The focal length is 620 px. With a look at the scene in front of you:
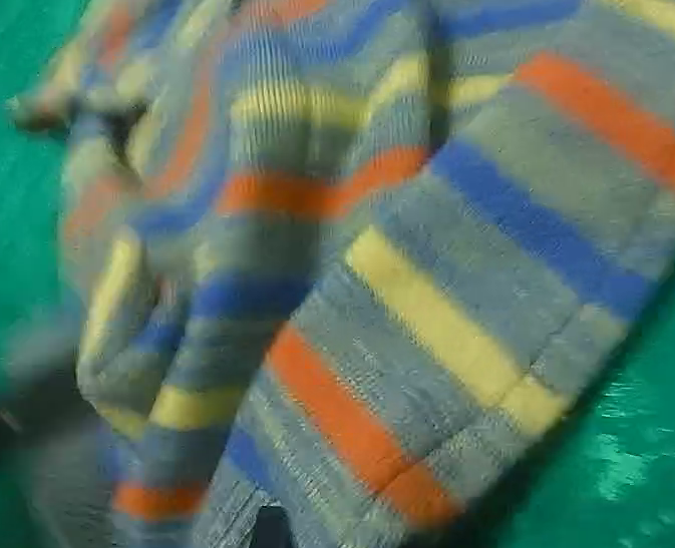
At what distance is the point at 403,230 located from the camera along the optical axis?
0.378ft

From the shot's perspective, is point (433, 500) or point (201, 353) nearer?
point (433, 500)

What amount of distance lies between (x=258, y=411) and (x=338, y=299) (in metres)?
0.028

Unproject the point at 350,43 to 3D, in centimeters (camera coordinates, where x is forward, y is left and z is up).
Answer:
(15.6, -0.4, 6.2)

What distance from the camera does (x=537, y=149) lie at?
109mm

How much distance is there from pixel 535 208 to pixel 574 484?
0.051m

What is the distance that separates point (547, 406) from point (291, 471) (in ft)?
0.161

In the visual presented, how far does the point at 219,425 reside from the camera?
131 millimetres

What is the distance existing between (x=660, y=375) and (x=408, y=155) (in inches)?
2.74

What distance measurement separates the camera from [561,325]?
103mm

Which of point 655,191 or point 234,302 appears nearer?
point 655,191

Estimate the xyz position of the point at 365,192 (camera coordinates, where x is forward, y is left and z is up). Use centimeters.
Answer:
(13.7, -0.6, 1.8)

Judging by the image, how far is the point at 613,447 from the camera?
10.1cm

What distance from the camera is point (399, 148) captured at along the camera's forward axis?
0.134m

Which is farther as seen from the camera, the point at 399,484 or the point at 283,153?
the point at 283,153

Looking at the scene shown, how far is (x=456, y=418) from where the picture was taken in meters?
0.102

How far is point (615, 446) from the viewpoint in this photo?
0.332ft

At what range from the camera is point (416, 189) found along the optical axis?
4.58 inches

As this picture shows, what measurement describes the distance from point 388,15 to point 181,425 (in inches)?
4.52

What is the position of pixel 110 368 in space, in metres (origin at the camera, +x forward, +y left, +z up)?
(0.147, 0.058, -0.023)
